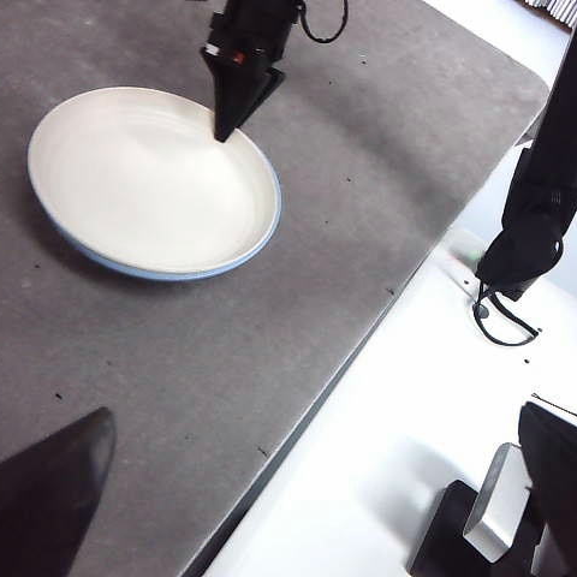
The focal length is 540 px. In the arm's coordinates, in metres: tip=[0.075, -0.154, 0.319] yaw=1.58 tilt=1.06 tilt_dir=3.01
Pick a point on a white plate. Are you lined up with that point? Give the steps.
White plate: at (164, 203)
Going straight down, the gripper lands: below the image
Offset right in the image ≈ -0.088 m
Offset up in the image ≈ 0.338 m
Image right, in the arm's axes = (cos(yaw), sin(yaw)) = (cos(1.58), sin(1.58)) = (-0.009, 1.000)
Image up, in the arm's axes = (-sin(yaw), cos(yaw)) = (-1.000, -0.009)
Move = offset right × image right + offset up × image up = -0.088 × (-0.009, 1.000) + 0.338 × (-1.000, -0.009) = (-0.337, -0.091) m
Goal = tip + move = (0.075, -0.154) + (-0.337, -0.091) = (-0.262, -0.245) m
Distance to move = √((-0.337)² + (-0.091)²) = 0.349 m
Lined up (within 0.02 m)? 0.349 ≥ 0.02, so no
